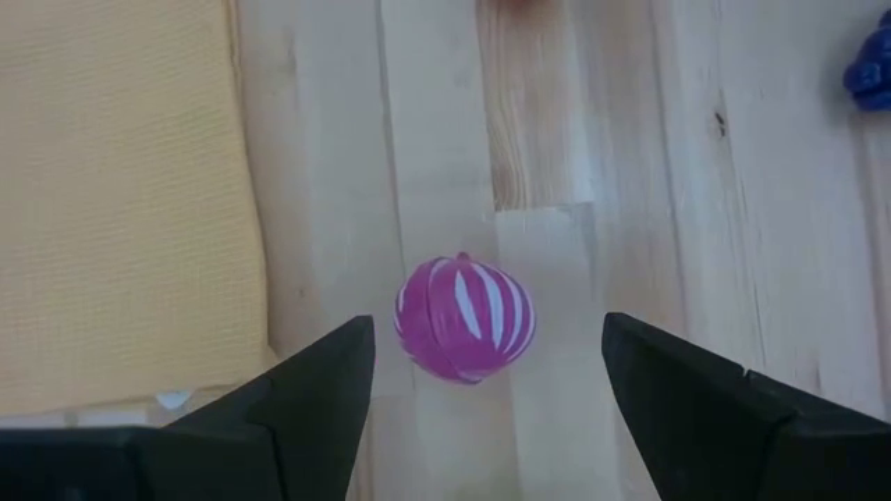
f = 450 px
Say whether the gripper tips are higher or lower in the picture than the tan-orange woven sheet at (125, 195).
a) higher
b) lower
b
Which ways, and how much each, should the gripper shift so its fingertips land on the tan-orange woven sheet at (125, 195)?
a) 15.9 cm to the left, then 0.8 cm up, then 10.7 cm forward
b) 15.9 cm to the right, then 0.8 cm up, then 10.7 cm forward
a
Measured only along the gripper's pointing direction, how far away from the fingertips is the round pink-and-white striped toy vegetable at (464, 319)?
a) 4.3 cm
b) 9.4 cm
a
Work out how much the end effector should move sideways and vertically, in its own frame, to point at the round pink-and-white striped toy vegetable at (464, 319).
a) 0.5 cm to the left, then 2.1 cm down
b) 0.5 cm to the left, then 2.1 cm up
a
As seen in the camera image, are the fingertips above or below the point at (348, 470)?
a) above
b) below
a
